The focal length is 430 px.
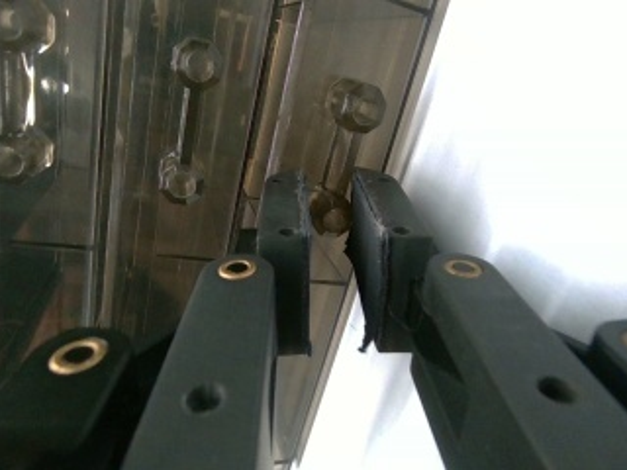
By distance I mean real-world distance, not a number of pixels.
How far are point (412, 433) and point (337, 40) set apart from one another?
9.0 cm

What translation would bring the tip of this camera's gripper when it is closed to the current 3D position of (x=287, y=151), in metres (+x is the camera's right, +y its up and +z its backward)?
(-0.009, 0.015, 0.009)

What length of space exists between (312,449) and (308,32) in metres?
0.12

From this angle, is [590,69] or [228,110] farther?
[228,110]

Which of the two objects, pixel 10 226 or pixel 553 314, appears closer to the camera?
pixel 553 314

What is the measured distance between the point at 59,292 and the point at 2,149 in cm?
3.6

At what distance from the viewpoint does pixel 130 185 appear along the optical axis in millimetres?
96

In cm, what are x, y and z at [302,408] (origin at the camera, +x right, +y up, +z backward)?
(-0.4, -5.7, -13.9)

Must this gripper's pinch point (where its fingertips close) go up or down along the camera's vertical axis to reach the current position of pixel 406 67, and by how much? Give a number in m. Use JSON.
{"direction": "up", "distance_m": 0.035}

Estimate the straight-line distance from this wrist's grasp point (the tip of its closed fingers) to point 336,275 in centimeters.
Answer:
1.7

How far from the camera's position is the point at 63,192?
8.9 cm

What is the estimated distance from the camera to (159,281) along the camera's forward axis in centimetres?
10.4

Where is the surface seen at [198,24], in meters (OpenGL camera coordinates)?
(-0.024, 0.045, -0.089)

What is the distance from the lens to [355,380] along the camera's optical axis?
0.402 feet

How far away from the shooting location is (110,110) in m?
0.09

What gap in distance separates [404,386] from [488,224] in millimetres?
42

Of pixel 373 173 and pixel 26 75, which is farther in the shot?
pixel 373 173

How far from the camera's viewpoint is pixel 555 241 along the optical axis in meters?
0.07

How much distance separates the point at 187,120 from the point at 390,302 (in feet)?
0.20

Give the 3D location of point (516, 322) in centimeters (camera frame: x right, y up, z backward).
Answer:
(2.6, -1.1, -5.4)

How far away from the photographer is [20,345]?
0.324 feet

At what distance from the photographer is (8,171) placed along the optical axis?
79 millimetres

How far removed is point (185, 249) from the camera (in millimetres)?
106

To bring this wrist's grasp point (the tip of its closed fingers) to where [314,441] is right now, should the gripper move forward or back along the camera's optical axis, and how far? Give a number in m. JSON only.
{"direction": "forward", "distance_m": 0.032}
